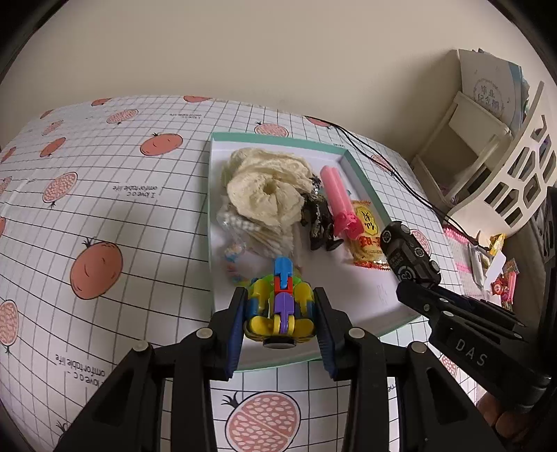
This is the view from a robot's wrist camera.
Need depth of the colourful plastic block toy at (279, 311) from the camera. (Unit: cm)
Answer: The depth is 9.3 centimeters.
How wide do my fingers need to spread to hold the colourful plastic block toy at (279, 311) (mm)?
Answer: Around 34 millimeters, I'd say.
